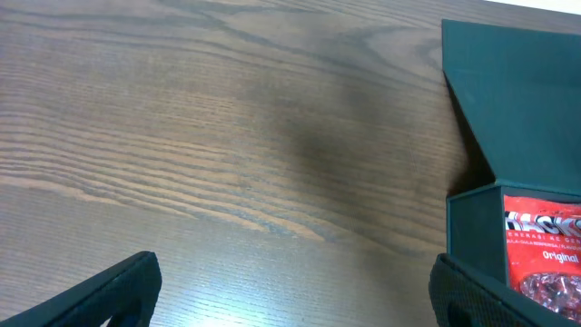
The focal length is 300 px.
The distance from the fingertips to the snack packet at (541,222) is 29.4 cm.
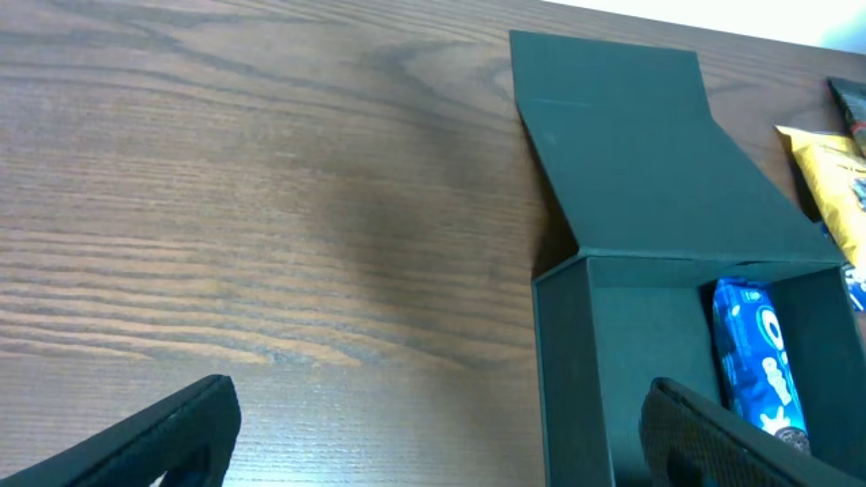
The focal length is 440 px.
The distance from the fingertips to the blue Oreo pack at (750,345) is 31.9 cm.
